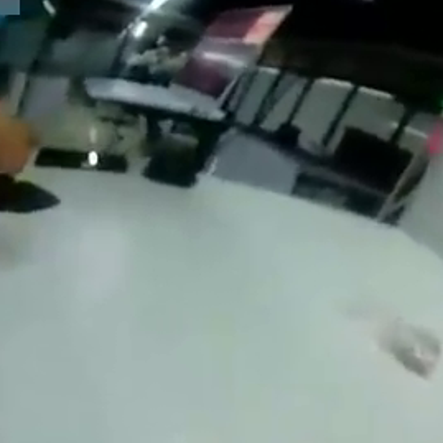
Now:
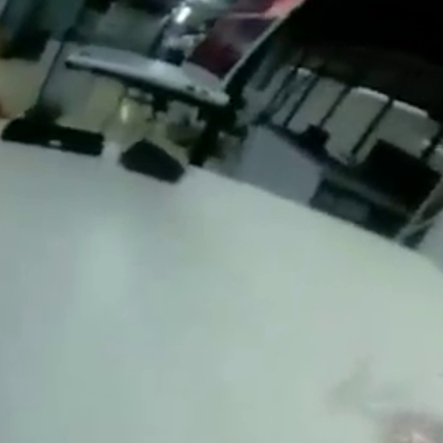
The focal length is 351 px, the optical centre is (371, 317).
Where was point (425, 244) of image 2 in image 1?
[404, 220]
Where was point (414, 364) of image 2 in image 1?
[396, 301]
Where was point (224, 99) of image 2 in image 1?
[221, 116]
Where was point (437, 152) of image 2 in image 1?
[405, 132]
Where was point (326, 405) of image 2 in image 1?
[337, 320]
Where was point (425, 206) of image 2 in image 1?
[400, 185]
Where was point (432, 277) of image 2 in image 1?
[408, 245]
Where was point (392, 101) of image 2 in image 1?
[357, 88]
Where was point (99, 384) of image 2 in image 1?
[193, 307]
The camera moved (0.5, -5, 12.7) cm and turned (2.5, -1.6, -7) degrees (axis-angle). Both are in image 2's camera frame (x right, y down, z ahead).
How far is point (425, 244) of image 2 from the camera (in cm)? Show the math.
In image 1: (404, 220)
Lens distortion: small
With the camera's turn undone = (404, 220) rotated by (-2.5, 1.6, 7) degrees = (424, 241)
Parallax in y = 241 − 244 = -3 px, too small to triangulate
Estimated depth ≈ 291.6 cm
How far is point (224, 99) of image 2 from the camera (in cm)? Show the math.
In image 1: (221, 116)
Lens distortion: too large to triangulate
Estimated depth ≈ 41.0 cm
